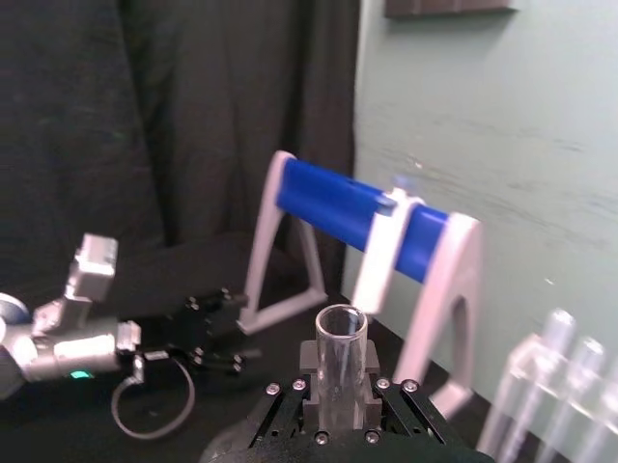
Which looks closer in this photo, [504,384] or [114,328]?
[504,384]

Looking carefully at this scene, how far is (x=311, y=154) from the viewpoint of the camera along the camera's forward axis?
0.940 meters

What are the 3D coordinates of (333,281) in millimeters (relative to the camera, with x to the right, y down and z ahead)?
(79, 152, 1186)

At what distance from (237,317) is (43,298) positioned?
362mm

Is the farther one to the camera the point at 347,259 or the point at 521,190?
the point at 347,259

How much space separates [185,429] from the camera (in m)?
0.447

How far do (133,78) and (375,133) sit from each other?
0.544 m

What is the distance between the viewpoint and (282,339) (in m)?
0.600

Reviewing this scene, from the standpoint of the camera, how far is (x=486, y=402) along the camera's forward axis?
19.47 inches

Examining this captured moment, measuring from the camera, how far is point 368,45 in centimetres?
87.8

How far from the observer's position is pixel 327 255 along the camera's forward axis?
3.692 ft

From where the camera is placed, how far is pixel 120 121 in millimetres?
699

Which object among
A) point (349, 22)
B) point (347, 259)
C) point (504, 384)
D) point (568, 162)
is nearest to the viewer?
point (504, 384)

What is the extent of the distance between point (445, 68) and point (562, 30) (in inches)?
8.08

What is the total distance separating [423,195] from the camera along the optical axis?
870 millimetres

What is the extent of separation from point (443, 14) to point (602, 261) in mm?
518

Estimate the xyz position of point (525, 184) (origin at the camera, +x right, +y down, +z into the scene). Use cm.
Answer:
(39.0, -8.6, 67.7)

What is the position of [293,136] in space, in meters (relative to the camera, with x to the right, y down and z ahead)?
(-0.036, -0.230, 0.912)

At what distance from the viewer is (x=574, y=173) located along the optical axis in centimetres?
61.0

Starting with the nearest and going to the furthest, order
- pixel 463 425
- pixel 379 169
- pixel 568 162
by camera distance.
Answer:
1. pixel 463 425
2. pixel 568 162
3. pixel 379 169

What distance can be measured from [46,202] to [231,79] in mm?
425

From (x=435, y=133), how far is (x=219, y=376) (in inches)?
24.78

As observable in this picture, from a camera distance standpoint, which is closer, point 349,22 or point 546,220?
point 546,220
